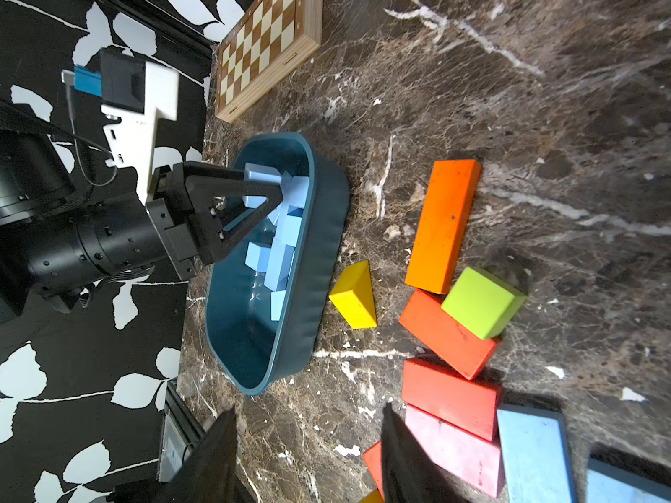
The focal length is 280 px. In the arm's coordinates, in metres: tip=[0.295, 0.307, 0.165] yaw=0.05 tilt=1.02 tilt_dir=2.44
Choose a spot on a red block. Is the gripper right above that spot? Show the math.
Red block: at (456, 344)
Going straight down, the gripper lands at: (469, 367)
Offset right in the image ≈ -0.006 m
Offset up in the image ≈ 0.013 m
Image right, in the arm's axes = (cos(yaw), sin(yaw)) = (cos(0.05), sin(0.05)) = (0.999, 0.050)
Image up, in the arm's axes = (-sin(yaw), cos(yaw)) = (-0.050, 0.999)
Move = offset right * image right + offset up * image up = -0.006 * (0.999, 0.050) + 0.013 * (-0.050, 0.999) = (-0.007, 0.013) m
New position = tip + move = (0.295, 0.307) + (-0.007, 0.013) = (0.288, 0.320) m
Distance to move = sqrt((-0.007)^2 + 0.013^2) = 0.015 m
Lined up (within 0.02 m)? 0.015 < 0.02, so yes
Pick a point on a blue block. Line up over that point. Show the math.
Blue block: at (531, 428)
Going straight down, the gripper lands at: (469, 367)
Offset right in the image ≈ 0.030 m
Offset up in the image ≈ -0.026 m
Image right, in the arm's axes = (cos(yaw), sin(yaw)) = (cos(0.05), sin(0.05)) = (0.999, 0.050)
Image up, in the arm's axes = (-sin(yaw), cos(yaw)) = (-0.050, 0.999)
Move = offset right * image right + offset up * image up = 0.030 * (0.999, 0.050) + (-0.026) * (-0.050, 0.999) = (0.031, -0.024) m
New position = tip + move = (0.295, 0.307) + (0.031, -0.024) = (0.326, 0.283) m
Distance to move = sqrt(0.031^2 + (-0.024)^2) = 0.039 m
Lined up before moving (within 0.02 m)? 0.039 >= 0.02, so no
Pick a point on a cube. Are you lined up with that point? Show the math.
Cube: at (484, 301)
Going straight down, the gripper lands at: (469, 367)
Offset right in the image ≈ 0.017 m
Offset up in the image ≈ 0.039 m
Image right, in the arm's axes = (cos(yaw), sin(yaw)) = (cos(0.05), sin(0.05)) = (0.999, 0.050)
Image up, in the arm's axes = (-sin(yaw), cos(yaw)) = (-0.050, 0.999)
Move = offset right * image right + offset up * image up = 0.017 * (0.999, 0.050) + 0.039 * (-0.050, 0.999) = (0.015, 0.040) m
New position = tip + move = (0.295, 0.307) + (0.015, 0.040) = (0.310, 0.347) m
Distance to move = sqrt(0.015^2 + 0.040^2) = 0.043 m
Lined up (within 0.02 m)? 0.043 >= 0.02, so no
